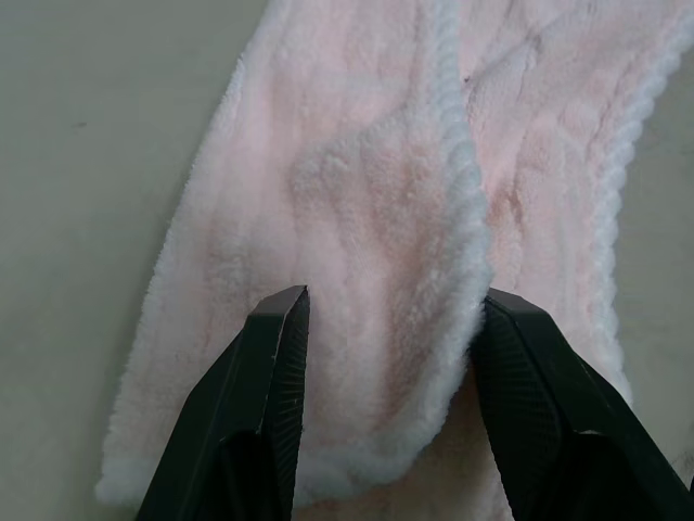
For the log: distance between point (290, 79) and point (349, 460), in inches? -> 4.3in
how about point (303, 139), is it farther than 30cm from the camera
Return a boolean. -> false
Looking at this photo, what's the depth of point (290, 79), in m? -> 0.132m
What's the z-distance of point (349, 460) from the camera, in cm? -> 8.1cm
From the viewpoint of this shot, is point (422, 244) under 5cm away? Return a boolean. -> false
